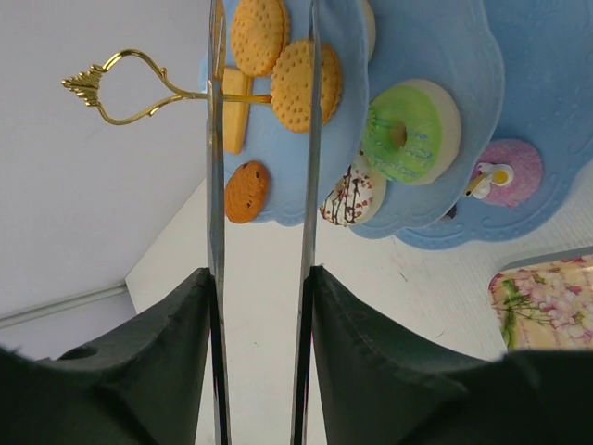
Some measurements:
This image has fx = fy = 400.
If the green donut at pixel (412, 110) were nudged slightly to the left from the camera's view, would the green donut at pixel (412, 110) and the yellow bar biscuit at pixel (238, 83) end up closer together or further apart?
closer together

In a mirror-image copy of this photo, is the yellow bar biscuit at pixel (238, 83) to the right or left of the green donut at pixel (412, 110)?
right

